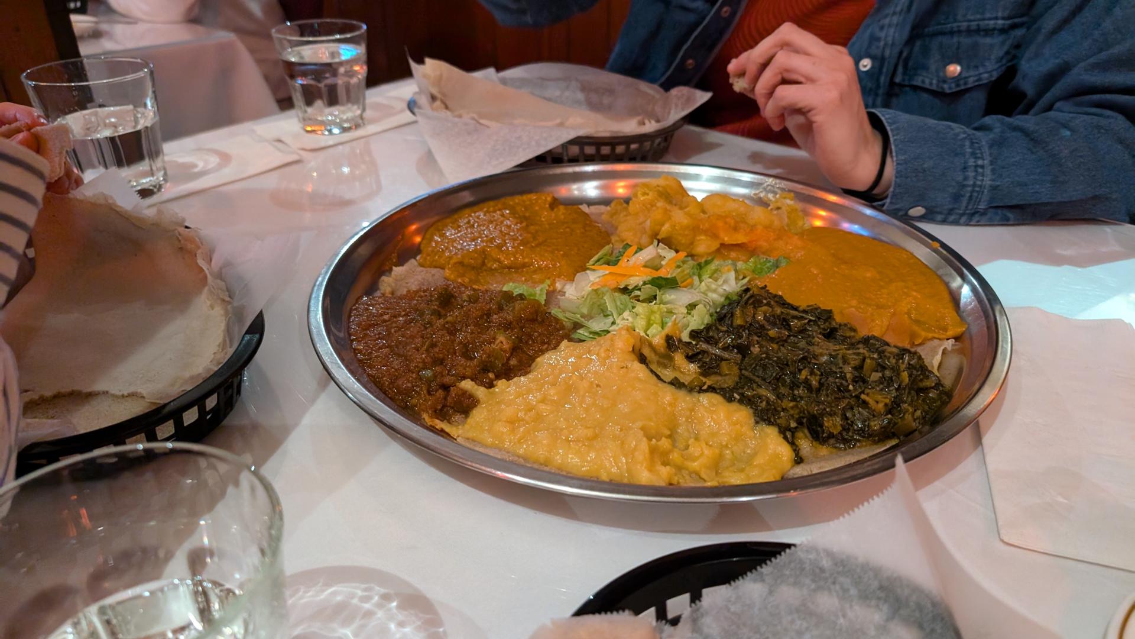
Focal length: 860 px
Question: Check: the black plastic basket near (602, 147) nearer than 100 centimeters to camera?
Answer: yes

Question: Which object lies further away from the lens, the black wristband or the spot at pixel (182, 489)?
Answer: black wristband

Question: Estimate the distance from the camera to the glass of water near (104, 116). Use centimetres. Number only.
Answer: 57.6

